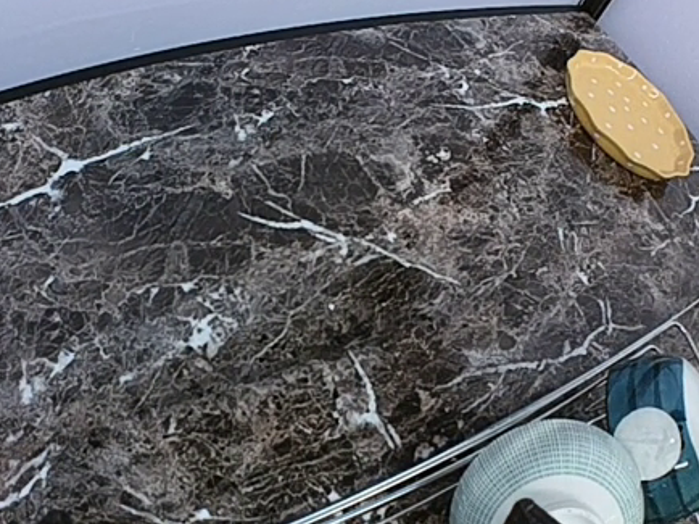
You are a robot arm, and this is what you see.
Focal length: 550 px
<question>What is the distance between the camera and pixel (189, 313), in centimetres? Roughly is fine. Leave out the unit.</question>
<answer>34</answer>
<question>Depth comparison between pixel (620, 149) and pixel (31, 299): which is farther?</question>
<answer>pixel (620, 149)</answer>
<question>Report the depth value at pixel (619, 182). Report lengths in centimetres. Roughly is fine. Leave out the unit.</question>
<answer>54</answer>
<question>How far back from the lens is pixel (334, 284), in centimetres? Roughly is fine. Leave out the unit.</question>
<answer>38</answer>
